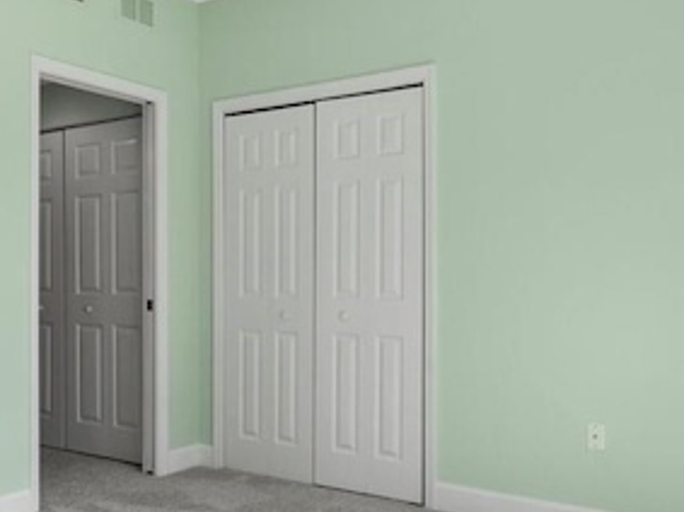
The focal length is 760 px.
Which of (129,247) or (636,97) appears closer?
(636,97)

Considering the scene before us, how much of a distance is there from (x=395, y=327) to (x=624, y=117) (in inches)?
56.4

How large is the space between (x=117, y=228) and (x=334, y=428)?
1.84m

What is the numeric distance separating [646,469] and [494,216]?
129cm

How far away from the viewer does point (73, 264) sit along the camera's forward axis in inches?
192

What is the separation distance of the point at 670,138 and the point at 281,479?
2.60 meters

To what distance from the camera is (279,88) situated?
438cm

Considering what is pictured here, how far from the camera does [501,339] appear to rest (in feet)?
12.3

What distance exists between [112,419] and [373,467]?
173 cm

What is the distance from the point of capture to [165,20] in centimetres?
443

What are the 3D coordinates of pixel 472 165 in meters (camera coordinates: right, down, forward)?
(0.61, -0.43, 3.82)

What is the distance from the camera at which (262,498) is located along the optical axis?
3.91m

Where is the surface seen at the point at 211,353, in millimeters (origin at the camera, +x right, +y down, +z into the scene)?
(-810, 603, 4603)

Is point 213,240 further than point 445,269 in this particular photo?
Yes

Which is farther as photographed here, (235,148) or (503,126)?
(235,148)

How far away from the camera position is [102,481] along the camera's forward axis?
13.5 feet

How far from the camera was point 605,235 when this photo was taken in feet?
11.5

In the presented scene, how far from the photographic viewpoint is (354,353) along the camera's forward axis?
4.12m

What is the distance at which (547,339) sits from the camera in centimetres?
364

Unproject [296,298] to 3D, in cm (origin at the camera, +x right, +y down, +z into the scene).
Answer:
(-27, 24, 430)

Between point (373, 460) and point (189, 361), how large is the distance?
1277mm
